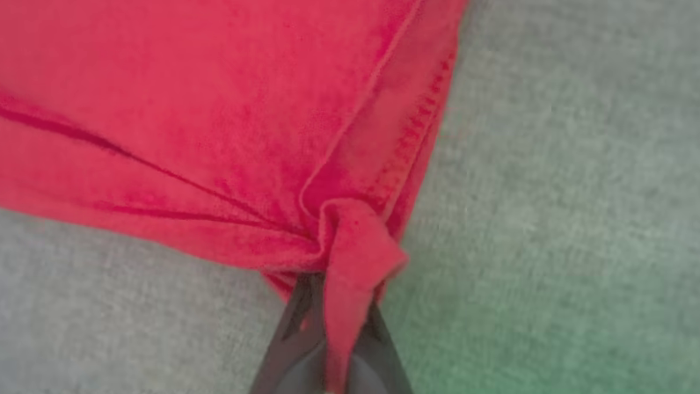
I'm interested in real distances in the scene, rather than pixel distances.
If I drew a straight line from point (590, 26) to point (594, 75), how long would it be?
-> 1 centimetre
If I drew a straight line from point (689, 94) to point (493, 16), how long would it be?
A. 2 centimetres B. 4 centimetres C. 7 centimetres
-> B
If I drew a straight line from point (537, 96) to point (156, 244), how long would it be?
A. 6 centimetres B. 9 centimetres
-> B
